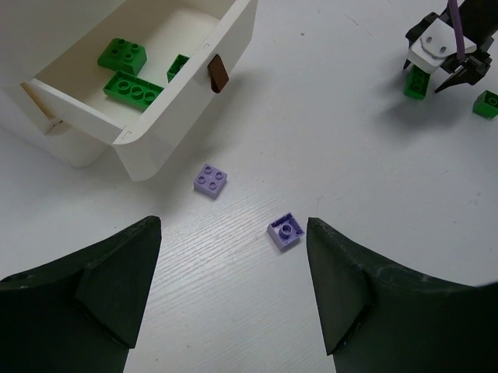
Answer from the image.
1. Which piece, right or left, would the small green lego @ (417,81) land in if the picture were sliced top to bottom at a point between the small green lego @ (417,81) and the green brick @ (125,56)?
right
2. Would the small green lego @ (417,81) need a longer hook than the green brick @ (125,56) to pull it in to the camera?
yes
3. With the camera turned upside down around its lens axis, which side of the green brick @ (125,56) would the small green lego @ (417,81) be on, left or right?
left
